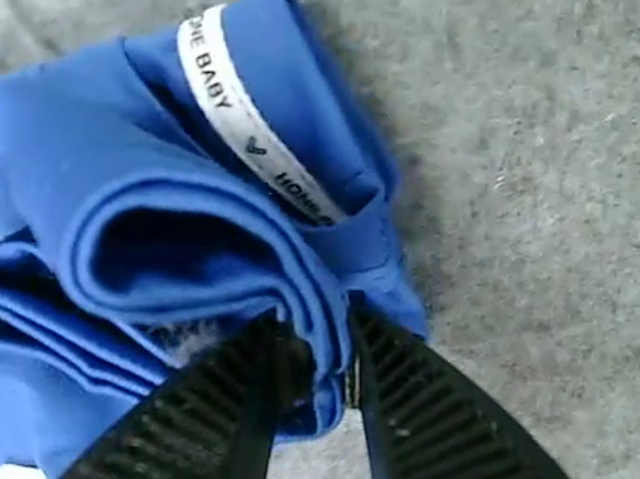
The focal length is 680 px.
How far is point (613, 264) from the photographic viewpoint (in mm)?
187

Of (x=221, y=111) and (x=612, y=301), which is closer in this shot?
(x=221, y=111)

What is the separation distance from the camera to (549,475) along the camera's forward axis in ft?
0.280

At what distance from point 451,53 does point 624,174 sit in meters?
0.057

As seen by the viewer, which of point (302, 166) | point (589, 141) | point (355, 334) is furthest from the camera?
point (589, 141)

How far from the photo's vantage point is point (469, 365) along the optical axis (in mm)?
201

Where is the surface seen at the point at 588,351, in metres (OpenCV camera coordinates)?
(0.079, 0.033, 0.198)

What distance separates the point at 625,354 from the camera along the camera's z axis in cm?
19.8

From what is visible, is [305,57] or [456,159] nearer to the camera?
[305,57]

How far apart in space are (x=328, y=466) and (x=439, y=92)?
0.398 feet

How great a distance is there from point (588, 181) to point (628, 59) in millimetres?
33

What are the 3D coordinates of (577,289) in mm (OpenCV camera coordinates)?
(73, 14, 191)

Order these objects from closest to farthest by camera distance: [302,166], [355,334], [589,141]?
[355,334] → [302,166] → [589,141]

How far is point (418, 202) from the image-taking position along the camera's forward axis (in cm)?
18.2

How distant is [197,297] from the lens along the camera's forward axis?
0.126 meters

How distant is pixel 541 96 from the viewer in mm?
170

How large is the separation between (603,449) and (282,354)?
0.453 ft

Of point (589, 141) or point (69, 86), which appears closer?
point (69, 86)

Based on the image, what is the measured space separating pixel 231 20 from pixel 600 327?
5.26 inches

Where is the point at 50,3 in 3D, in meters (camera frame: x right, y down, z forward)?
(-0.065, -0.057, 0.166)

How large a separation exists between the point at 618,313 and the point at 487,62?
0.083 metres

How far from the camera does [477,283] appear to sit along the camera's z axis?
191 mm

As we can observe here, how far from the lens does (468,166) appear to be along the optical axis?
0.178 m
